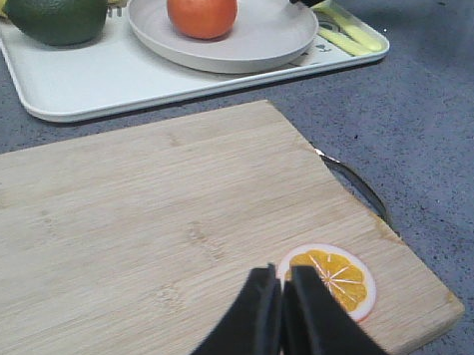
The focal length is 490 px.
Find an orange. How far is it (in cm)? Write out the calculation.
Location: (200, 0)
Edges: (167, 6), (237, 6)
Size in pixels = 237 - 167 = 70 px
Physical size ≈ 7.0 cm
Depth = focal length · physical size / size in pixels = 490 · 7.0 / 70 = 49.0 cm
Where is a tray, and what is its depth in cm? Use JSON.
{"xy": [107, 77], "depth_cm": 44.7}
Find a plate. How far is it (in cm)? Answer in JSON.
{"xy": [273, 30], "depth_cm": 56.5}
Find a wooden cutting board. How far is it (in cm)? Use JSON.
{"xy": [114, 242], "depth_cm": 29.3}
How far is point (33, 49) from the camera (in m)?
0.468
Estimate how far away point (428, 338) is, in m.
0.279
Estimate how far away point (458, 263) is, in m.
0.335
